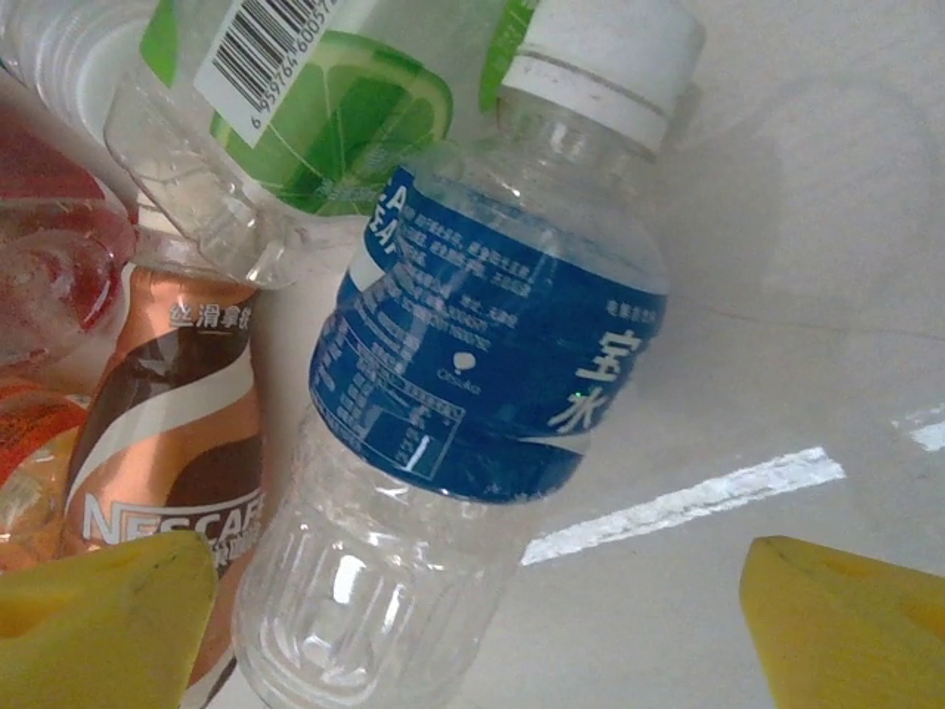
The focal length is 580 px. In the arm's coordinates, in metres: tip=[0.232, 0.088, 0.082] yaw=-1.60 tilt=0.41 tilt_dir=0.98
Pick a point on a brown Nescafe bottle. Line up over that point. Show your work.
Brown Nescafe bottle: at (177, 443)
Spot straight below the gripper: (503, 520)
Gap right in the image ≈ -0.094 m
Gap up in the image ≈ -0.006 m, ignoring height (the point only appears above the landing spot because of the viewpoint)
Image right, in the arm's axes = (cos(yaw), sin(yaw)) = (cos(-1.60), sin(-1.60)) = (-0.029, -1.000)
Image up, in the arm's axes = (-sin(yaw), cos(yaw)) = (1.000, -0.029)
Move = gap right · image right + gap up · image up = -0.094 · (-0.029, -1.000) + (-0.006) · (1.000, -0.029) = (-0.003, 0.094) m
Goal = tip + move = (0.232, 0.088) + (-0.003, 0.094) = (0.229, 0.182) m
Distance to move = √((-0.003)² + 0.094²) = 0.094 m
Already lined up (within 0.02 m)? 0.094 ≥ 0.02, so no
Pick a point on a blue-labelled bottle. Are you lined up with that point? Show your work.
Blue-labelled bottle: at (489, 378)
Spot straight below the gripper: (503, 520)
Gap right in the image ≈ 0.000 m
Gap up in the image ≈ 0.029 m
Image right, in the arm's axes = (cos(yaw), sin(yaw)) = (cos(-1.60), sin(-1.60)) = (-0.029, -1.000)
Image up, in the arm's axes = (-sin(yaw), cos(yaw)) = (1.000, -0.029)
Move = gap right · image right + gap up · image up = 0.000 · (-0.029, -1.000) + 0.029 · (1.000, -0.029) = (0.029, -0.001) m
Goal = tip + move = (0.232, 0.088) + (0.029, -0.001) = (0.261, 0.087) m
Distance to move = √(0.029² + (-0.001)²) = 0.029 m
Lined up (within 0.02 m)? 0.029 ≥ 0.02, so no
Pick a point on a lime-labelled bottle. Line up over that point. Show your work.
Lime-labelled bottle: at (318, 104)
Spot straight below the gripper: (503, 520)
Gap right in the image ≈ -0.034 m
Gap up in the image ≈ 0.072 m
Image right, in the arm's axes = (cos(yaw), sin(yaw)) = (cos(-1.60), sin(-1.60)) = (-0.029, -1.000)
Image up, in the arm's axes = (-sin(yaw), cos(yaw)) = (1.000, -0.029)
Move = gap right · image right + gap up · image up = -0.034 · (-0.029, -1.000) + 0.072 · (1.000, -0.029) = (0.073, 0.032) m
Goal = tip + move = (0.232, 0.088) + (0.073, 0.032) = (0.305, 0.120) m
Distance to move = √(0.073² + 0.032²) = 0.080 m
Already lined up (within 0.02 m)? 0.080 ≥ 0.02, so no
